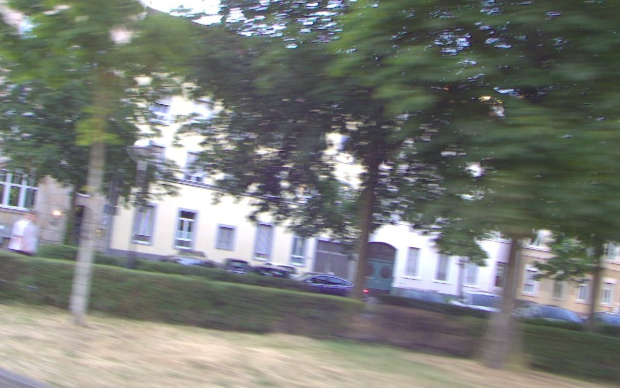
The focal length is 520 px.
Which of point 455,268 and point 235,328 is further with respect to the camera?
point 455,268

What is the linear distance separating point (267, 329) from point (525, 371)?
13.4ft

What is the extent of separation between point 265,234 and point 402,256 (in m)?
9.94

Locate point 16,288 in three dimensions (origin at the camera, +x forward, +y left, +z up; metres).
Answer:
(8.12, 4.74, -1.45)

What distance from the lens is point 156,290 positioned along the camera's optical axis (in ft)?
27.0

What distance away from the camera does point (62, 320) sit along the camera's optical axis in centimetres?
711

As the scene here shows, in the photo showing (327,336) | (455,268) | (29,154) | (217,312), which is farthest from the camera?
(455,268)

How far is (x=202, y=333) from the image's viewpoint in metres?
7.67

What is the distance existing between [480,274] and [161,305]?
33.9 meters

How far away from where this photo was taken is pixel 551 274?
1342 inches

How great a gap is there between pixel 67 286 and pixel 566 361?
8.27m

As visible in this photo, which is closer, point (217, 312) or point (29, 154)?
point (217, 312)

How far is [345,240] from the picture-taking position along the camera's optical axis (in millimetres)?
29677

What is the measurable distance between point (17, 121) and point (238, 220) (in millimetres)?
19503

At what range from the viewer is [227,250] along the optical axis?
105 ft

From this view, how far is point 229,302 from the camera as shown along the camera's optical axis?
8.40 metres

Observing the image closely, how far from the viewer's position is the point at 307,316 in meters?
8.67

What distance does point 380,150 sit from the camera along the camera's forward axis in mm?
13417

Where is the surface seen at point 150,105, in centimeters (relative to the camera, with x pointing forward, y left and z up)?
(712, 215, 114)

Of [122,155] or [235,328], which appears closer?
[235,328]

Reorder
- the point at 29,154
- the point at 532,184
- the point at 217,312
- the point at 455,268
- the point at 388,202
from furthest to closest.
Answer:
the point at 455,268
the point at 388,202
the point at 29,154
the point at 217,312
the point at 532,184

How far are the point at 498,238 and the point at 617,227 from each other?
1.85 m

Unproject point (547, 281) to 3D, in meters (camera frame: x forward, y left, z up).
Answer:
(40.45, -18.46, -6.58)
